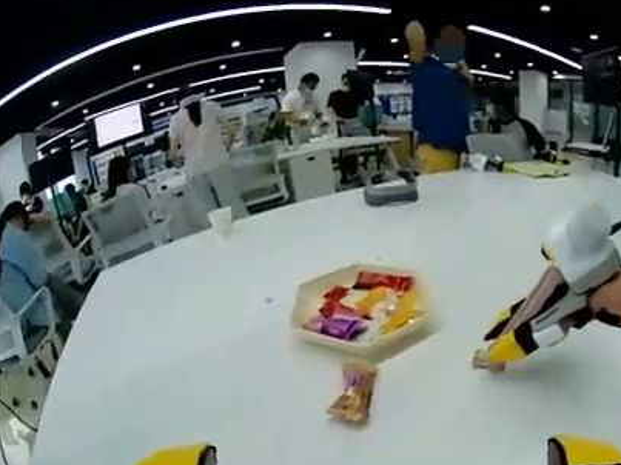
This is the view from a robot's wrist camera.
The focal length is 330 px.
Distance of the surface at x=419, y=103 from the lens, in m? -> 1.572 m
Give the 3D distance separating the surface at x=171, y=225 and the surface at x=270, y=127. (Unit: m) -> 1.364 m
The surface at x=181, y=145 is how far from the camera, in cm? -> 223.7 cm
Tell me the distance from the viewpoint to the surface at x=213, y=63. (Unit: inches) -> 212.2 in
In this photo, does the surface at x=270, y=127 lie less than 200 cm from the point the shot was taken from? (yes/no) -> no
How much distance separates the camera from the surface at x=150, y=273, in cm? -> 82.0 cm
